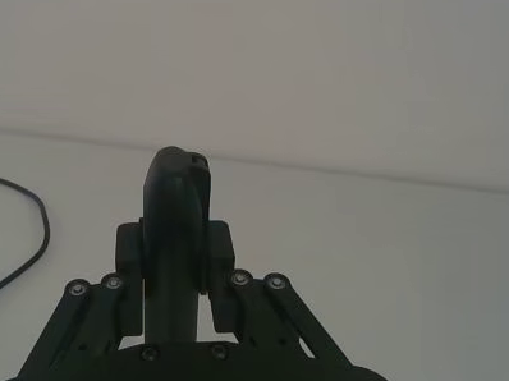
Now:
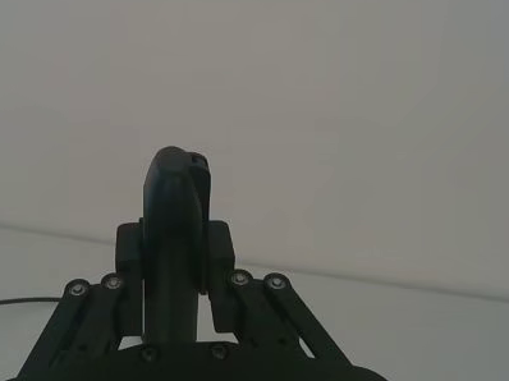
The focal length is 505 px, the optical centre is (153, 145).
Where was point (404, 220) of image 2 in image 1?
[284, 101]
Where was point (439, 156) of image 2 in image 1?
[319, 39]
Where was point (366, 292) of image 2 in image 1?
[246, 166]
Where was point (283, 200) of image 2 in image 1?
[176, 80]
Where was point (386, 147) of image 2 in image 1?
[275, 29]
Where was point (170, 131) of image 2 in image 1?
[70, 4]
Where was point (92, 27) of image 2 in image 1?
out of view
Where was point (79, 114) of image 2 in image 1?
out of view
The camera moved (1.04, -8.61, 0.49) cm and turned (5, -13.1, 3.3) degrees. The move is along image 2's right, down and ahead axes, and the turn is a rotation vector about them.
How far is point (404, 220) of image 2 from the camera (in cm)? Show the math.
In image 1: (284, 101)
Lens distortion: small
With the camera's turn undone = (284, 101) rotated by (-5, 13.1, -3.3) degrees = (415, 132)
Shift in y = 132 - 220 = -88 px
Pixels from centre = 132 - 145 = -13 px
Depth = (focal length · move down - pixels from centre · move ahead) / shift = (505 · (-8.61) - (-13) · 0.49) / (-88) = (-4348.05 - (-6.37)) / (-88) = -4341.68 / (-88) = 49.3 cm
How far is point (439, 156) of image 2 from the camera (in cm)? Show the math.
In image 1: (319, 39)
Lens distortion: small
With the camera's turn undone = (319, 39) rotated by (-5, 13.1, -3.3) degrees = (450, 62)
Shift in y = 62 - 156 = -94 px
Pixels from centre = 62 - 145 = -83 px
Depth = (focal length · move down - pixels from centre · move ahead) / shift = (505 · (-8.61) - (-83) · 0.49) / (-94) = (-4348.05 - (-40.67)) / (-94) = -4307.38 / (-94) = 45.8 cm
